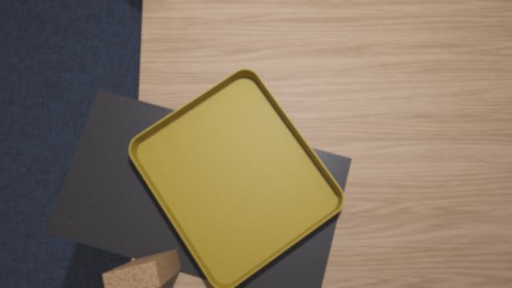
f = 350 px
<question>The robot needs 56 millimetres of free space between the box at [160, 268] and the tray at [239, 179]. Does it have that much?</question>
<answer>Nope.</answer>
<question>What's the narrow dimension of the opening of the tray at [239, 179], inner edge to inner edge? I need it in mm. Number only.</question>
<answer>291</answer>
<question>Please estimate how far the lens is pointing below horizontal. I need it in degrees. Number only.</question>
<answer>80</answer>
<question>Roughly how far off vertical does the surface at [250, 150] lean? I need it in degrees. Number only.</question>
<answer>90</answer>
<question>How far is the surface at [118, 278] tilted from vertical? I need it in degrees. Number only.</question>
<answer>90</answer>
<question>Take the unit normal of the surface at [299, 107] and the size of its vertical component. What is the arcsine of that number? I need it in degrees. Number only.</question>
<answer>90</answer>
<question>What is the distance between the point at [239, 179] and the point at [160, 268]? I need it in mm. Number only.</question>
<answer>230</answer>
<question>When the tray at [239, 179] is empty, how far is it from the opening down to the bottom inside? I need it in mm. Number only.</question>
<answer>38</answer>
